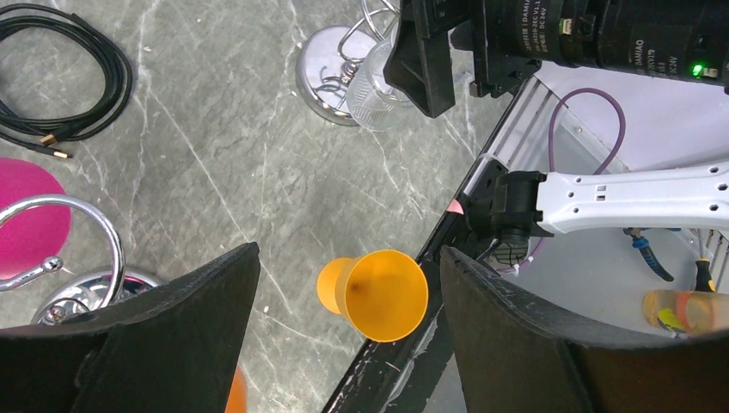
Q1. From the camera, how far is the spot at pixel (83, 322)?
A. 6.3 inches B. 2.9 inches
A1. B

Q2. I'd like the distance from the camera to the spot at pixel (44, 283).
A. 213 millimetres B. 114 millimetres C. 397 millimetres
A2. C

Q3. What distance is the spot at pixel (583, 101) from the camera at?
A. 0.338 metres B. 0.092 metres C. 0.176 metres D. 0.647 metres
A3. D

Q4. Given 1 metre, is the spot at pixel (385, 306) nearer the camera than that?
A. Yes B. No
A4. A

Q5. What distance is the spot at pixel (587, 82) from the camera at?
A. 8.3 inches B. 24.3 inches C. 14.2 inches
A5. B

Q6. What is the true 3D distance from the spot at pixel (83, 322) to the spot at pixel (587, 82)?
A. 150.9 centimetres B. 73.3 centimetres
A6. B

